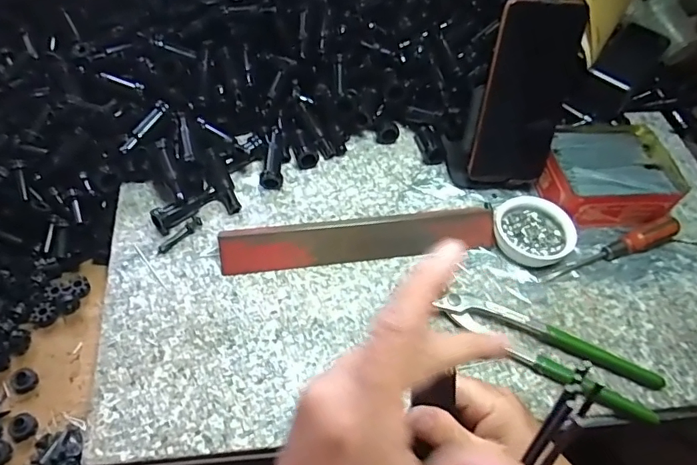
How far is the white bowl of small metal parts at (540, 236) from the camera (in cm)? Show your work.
Edges: (493, 231), (577, 231)
Actual size across the line of sight ≈ 8.0 cm
Size in the image = 577 - 493 = 84 px
Focal length ≈ 510 px
Depth = focal length * actual size / size in the image = 510 * 8.0 / 84 = 48.6 cm
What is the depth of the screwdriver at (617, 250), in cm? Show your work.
Edges: (540, 281), (679, 224)
Actual size across the line of sight ≈ 14.2 cm
Size in the image = sqrt((679 - 540)^2 + (281 - 224)^2) = 150 px
Depth = focal length * actual size / size in the image = 510 * 14.2 / 150 = 48.3 cm
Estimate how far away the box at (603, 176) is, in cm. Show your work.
Edges: (535, 186), (690, 187)
Actual size across the line of sight ≈ 16.0 cm
Size in the image = sqrt((690 - 535)^2 + (187 - 186)^2) = 155 px
Depth = focal length * actual size / size in the image = 510 * 16.0 / 155 = 52.6 cm
